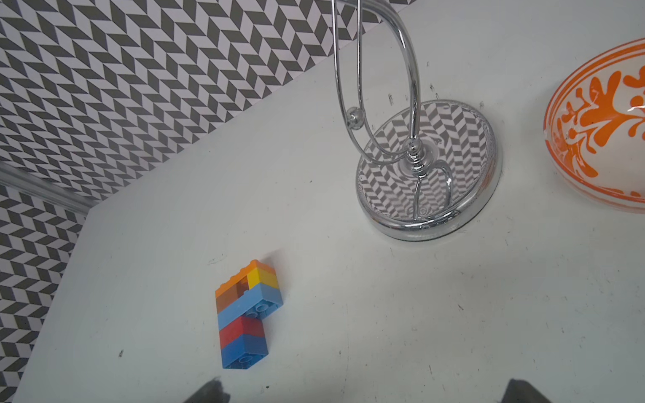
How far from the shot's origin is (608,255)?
17.0 centimetres

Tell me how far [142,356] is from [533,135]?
0.519 metres

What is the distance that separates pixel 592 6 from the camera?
25.8 centimetres

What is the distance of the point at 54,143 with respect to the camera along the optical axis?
0.636m

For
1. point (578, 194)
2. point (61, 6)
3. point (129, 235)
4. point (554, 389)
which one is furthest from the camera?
point (129, 235)

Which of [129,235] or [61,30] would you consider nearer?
[61,30]

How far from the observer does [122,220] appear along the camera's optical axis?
0.625 meters

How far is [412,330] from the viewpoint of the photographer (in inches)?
8.57

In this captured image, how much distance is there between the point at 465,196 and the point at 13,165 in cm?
89.7

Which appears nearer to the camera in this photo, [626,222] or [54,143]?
[626,222]

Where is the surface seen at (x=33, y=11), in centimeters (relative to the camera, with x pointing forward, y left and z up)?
(46.4, 39.9, 24.3)

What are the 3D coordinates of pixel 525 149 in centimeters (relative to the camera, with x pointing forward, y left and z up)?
(23.1, -17.3, 4.1)

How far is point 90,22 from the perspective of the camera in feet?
1.557

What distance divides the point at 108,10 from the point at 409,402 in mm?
599

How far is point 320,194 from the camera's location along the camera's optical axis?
341 millimetres

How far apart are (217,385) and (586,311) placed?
8.63 inches

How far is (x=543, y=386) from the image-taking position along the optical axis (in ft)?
0.519

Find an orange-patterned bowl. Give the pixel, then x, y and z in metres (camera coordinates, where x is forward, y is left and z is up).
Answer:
[642,127], at (0.182, -0.224, 0.049)
